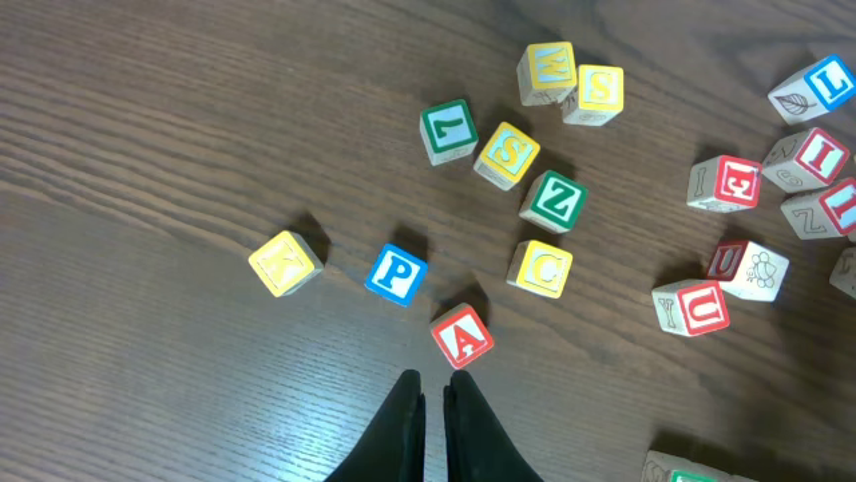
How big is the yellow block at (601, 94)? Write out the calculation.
Actual size ≈ 3.0 cm
Edge pixels: (601, 66), (601, 110)
Apparent size = 110 - 66 = 44 px
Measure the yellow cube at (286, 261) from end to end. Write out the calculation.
Actual size ≈ 3.4 cm
Edge pixels: (262, 280), (308, 246)
Apparent size = √((308 - 262)² + (280 - 246)²) = 57 px
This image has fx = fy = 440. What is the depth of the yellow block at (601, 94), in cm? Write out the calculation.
Depth = focal length × actual size / apparent size = 440 × 3.0 / 44 = 30.0 cm
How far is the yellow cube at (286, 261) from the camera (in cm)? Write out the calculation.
Depth = focal length × actual size / apparent size = 440 × 3.4 / 57 = 26.2 cm
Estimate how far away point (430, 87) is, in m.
0.309
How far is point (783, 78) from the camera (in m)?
0.323
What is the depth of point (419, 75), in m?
0.309
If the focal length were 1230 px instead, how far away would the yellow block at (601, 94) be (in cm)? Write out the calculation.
Depth = focal length × actual size / apparent size = 1230 × 3.0 / 44 = 83.9 cm
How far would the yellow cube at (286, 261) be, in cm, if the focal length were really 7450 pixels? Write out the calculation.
Depth = focal length × actual size / apparent size = 7450 × 3.4 / 57 = 444.4 cm
